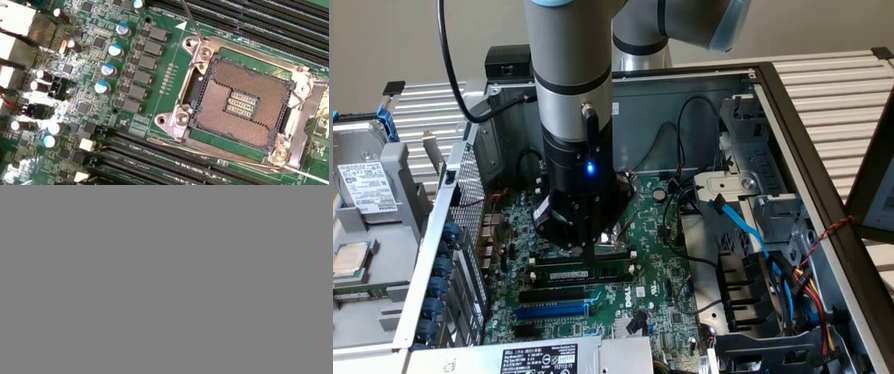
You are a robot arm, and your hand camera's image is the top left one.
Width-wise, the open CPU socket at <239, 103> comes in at 0.085 m.
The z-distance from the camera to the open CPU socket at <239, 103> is 0.196 m.
